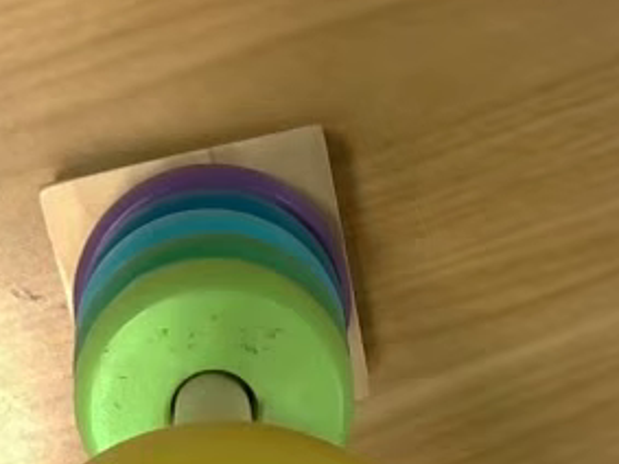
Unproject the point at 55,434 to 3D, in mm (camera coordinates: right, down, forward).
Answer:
(-84, 67, 273)

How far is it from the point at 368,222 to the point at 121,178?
0.260 ft

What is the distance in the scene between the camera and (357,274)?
0.910 feet

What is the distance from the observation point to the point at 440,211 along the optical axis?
27.8 centimetres

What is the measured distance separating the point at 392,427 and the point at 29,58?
16.5cm

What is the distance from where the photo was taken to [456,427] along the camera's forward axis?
0.288 metres

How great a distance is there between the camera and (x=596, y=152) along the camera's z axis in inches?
11.06

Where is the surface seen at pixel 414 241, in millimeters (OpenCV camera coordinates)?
(33, 4, 278)

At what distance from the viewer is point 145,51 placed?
10.25 inches

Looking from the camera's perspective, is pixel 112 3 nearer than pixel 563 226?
Yes

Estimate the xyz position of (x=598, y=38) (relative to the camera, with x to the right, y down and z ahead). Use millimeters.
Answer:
(86, -57, 276)

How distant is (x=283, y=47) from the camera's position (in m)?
0.265

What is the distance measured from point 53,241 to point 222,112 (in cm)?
6.4

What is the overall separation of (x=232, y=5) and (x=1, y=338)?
4.96 inches

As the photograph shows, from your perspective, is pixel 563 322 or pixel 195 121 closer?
pixel 195 121

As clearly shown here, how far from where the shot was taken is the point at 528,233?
28.2cm

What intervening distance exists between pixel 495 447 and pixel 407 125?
0.112 metres

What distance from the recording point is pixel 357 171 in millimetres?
273

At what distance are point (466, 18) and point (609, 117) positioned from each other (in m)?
0.054

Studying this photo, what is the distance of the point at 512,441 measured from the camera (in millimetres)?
291
